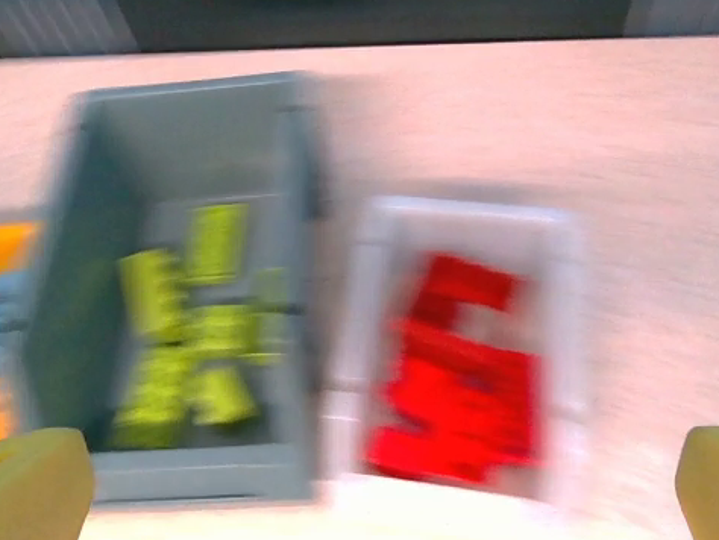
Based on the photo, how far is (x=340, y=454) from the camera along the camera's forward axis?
0.31m

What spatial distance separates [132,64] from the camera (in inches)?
22.79

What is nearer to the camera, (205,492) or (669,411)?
(205,492)

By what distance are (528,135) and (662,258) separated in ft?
0.47

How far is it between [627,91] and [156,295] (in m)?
0.41

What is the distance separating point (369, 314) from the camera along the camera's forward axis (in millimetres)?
329

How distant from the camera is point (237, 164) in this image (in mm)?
443

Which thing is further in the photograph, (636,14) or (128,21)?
(128,21)

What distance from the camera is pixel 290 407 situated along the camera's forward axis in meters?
0.30

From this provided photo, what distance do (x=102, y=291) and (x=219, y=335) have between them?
78mm

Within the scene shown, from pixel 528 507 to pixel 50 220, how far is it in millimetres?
299

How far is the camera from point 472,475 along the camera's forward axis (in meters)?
0.32

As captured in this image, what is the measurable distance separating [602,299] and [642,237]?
62 mm

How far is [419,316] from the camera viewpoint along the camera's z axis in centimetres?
36.2

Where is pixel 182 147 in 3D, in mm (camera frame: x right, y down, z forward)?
(-127, -88, 426)

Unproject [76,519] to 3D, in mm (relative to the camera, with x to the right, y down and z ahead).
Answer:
(-43, 38, 94)

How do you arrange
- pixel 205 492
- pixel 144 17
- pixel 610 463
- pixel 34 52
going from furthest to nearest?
pixel 34 52, pixel 144 17, pixel 610 463, pixel 205 492

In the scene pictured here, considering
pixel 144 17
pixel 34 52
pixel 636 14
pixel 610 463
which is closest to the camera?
pixel 610 463

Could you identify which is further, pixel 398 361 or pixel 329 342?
pixel 329 342

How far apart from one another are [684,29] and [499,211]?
323mm

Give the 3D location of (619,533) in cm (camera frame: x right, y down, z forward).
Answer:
(14.4, 14.6, 33.1)

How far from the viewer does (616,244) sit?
1.383 ft

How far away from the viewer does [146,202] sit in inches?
17.69
